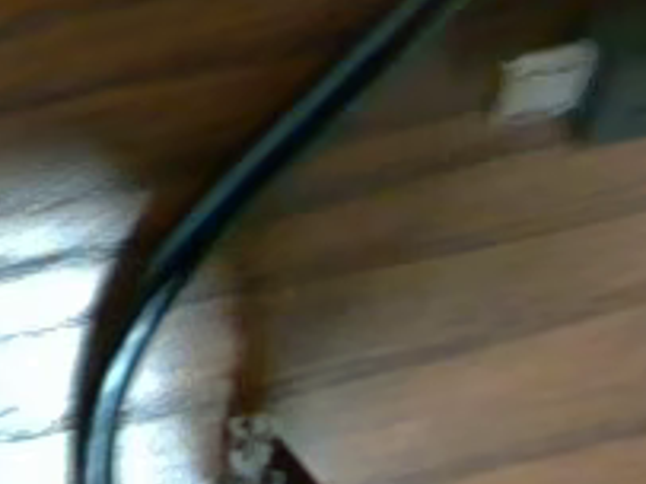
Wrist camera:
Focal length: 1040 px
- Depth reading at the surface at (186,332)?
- Around 9.0 centimetres.
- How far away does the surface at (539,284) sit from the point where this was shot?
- Around 9.8 centimetres.
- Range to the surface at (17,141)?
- Around 7.6 centimetres.
